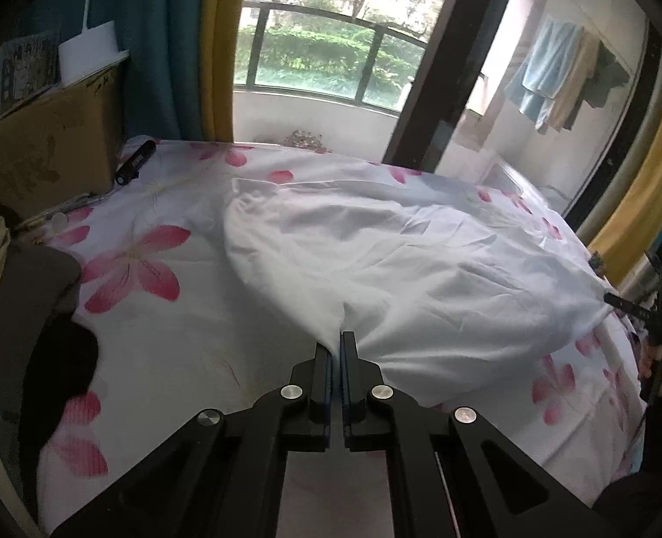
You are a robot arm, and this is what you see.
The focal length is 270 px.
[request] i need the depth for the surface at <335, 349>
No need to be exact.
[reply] ~11 centimetres
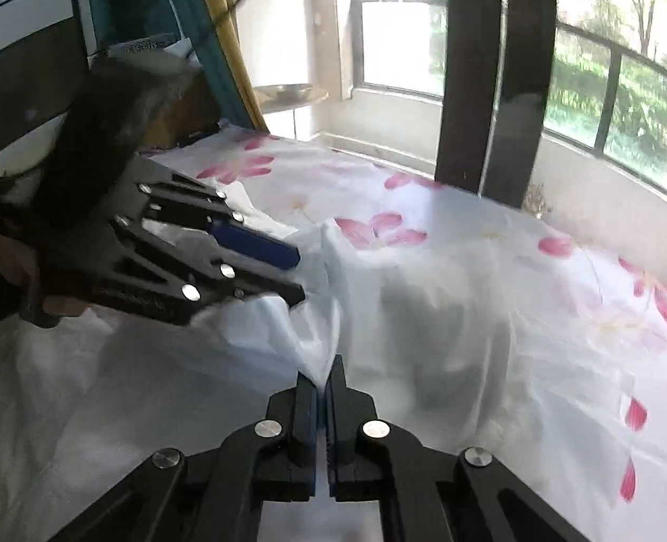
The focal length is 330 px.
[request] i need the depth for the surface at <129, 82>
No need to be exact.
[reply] ~8 centimetres
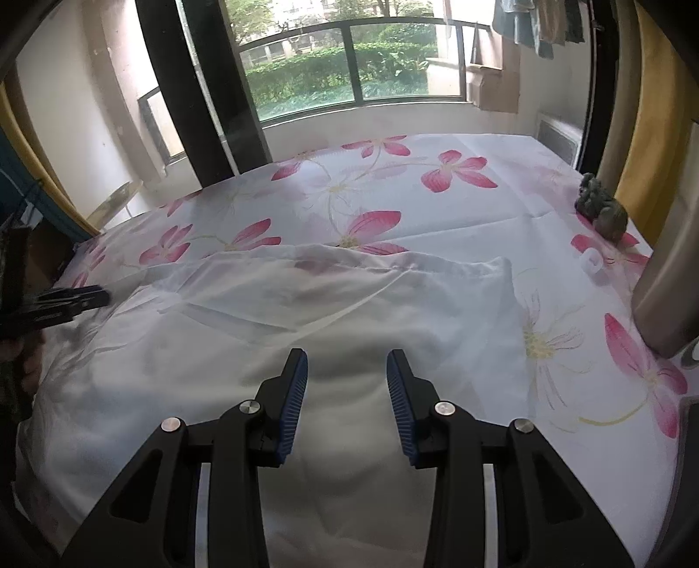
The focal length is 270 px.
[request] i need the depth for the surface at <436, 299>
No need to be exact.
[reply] ~16 centimetres
